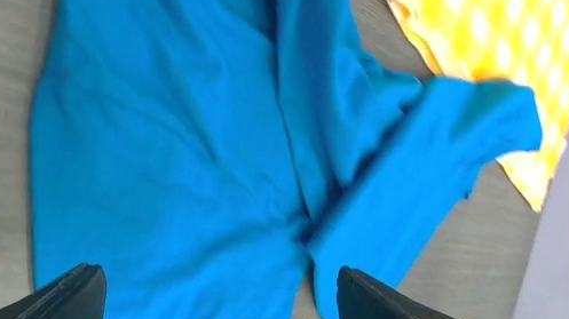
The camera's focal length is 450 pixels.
Prompt: what's the side-to-side gap from the fingers to the orange-and-white checked cloth at [484, 12]
Reply in plain English.
Response: Taken left-right from the claw, the orange-and-white checked cloth at [484, 12] is located 0.230 meters to the right.

Prompt: Give the straight-line distance between the blue cloth at [222, 143] and the tool tip. Reply in plain English.
Response: The straight-line distance between the gripper tips and the blue cloth at [222, 143] is 0.108 meters.

Prompt: How far does the camera sit from the orange-and-white checked cloth at [484, 12]? Reply in plain English.
Response: The distance between the lens and the orange-and-white checked cloth at [484, 12] is 0.391 meters.

